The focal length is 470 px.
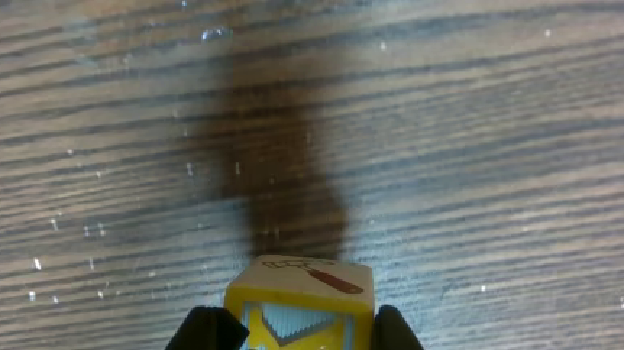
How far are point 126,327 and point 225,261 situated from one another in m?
0.038

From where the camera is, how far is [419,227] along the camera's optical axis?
134 mm

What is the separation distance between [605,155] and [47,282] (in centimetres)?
16.1

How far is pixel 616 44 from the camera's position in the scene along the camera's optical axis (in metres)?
0.122

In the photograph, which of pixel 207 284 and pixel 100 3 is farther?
pixel 207 284

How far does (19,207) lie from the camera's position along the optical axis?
4.91 inches

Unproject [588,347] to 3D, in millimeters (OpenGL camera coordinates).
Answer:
(85, -53, -150)

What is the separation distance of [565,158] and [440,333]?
6.2 cm

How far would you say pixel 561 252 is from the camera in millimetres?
140

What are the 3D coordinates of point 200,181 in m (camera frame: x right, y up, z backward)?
(-0.030, -0.002, -0.126)

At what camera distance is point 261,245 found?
0.133 meters

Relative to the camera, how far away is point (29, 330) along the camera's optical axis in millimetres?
137

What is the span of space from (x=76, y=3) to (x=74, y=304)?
8.5 centimetres

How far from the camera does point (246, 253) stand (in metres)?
0.133

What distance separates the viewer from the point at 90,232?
0.128 m

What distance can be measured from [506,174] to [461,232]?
20 mm

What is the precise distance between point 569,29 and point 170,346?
0.385ft

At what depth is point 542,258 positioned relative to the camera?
0.140 meters

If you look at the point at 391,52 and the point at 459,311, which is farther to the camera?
the point at 459,311

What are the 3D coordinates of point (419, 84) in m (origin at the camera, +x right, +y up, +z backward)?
(0.027, 0.023, -0.122)

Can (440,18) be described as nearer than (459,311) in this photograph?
Yes
